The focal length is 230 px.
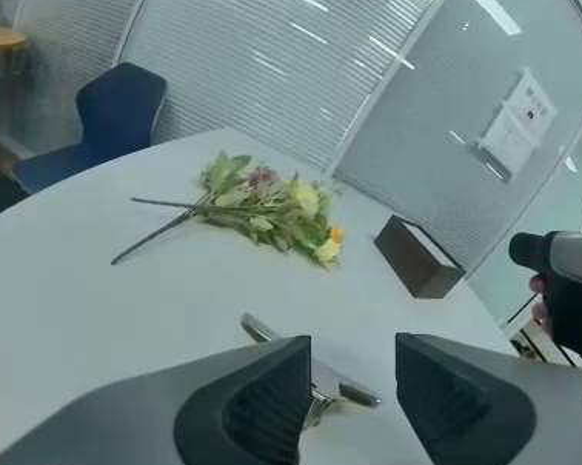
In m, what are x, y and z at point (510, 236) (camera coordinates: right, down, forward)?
(1.263, 0.032, 0.969)

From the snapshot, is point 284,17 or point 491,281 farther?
point 491,281

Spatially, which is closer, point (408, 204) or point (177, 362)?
point (177, 362)

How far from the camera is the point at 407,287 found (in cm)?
46.3

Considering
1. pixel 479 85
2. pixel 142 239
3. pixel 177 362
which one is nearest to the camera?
pixel 177 362

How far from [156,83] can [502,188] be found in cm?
167.5

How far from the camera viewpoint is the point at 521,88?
619 mm

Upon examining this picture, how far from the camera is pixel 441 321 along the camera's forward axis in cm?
40.3

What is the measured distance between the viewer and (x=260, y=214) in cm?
37.0

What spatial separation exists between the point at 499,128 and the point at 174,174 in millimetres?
1258

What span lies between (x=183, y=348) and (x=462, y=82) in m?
1.195

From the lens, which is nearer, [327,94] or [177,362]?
[177,362]

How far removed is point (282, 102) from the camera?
2.802ft

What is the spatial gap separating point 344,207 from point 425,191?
0.519 meters

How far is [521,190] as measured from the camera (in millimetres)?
847

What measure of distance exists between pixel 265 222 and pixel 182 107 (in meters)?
0.851

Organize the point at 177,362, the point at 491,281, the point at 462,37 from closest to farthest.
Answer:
the point at 177,362
the point at 462,37
the point at 491,281

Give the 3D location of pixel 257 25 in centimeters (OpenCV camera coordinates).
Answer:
(-17.1, -77.2, 72.3)

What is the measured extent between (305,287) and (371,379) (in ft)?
0.515

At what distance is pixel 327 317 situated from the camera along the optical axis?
306mm

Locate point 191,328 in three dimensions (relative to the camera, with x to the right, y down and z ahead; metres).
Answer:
(-0.100, 0.093, 0.224)

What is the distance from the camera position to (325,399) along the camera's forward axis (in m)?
0.184

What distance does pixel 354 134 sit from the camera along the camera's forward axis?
34.16 inches
